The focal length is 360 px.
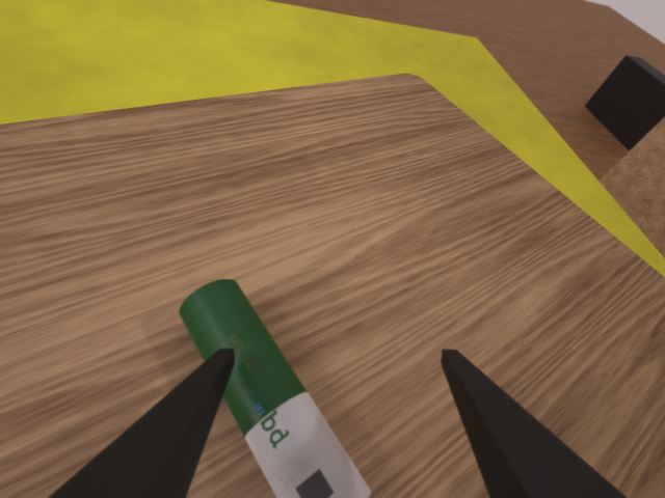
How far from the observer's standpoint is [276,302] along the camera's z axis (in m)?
0.121

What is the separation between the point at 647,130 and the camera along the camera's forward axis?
6.698 feet

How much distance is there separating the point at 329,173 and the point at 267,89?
7.2 centimetres

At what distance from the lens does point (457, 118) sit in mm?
225

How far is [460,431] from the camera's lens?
4.25 inches

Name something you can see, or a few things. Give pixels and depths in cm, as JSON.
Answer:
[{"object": "battery", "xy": [270, 398], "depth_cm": 8.5}]

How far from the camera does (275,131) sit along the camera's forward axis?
0.178 m

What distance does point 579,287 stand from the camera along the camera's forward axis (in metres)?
0.156

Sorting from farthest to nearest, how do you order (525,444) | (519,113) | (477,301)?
(519,113) > (477,301) > (525,444)

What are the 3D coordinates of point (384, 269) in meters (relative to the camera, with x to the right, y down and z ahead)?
(0.020, 0.008, 0.140)

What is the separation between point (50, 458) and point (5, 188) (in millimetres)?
94

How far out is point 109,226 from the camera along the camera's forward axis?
125mm

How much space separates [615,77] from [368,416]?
2932 millimetres

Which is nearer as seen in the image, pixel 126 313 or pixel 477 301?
pixel 126 313

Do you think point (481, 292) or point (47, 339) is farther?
point (481, 292)

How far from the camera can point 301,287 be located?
0.127 meters

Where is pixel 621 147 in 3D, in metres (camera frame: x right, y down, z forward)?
(1.713, -0.600, 2.150)

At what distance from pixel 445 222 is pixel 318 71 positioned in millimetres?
131
